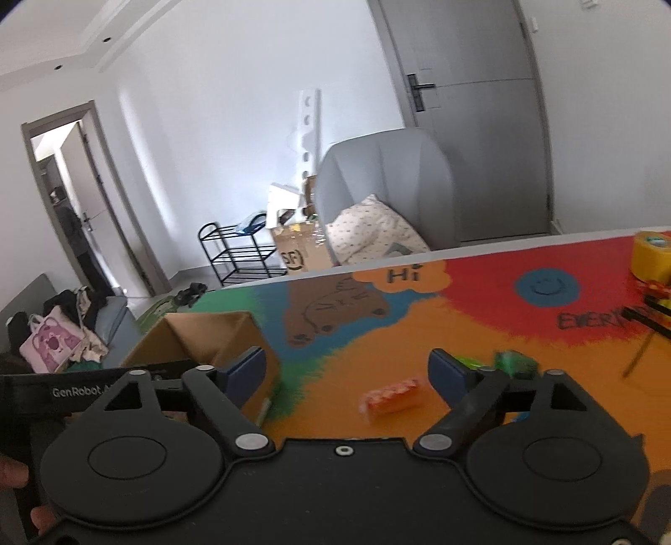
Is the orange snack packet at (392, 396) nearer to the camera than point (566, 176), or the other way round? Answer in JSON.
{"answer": "orange snack packet at (392, 396)"}
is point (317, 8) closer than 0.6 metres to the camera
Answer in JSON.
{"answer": false}
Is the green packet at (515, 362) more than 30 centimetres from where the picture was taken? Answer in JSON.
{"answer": false}
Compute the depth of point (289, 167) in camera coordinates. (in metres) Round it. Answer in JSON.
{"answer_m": 1.99}
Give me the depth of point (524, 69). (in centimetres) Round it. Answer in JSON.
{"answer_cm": 128}
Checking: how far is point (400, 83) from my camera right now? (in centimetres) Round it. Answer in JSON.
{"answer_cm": 154}
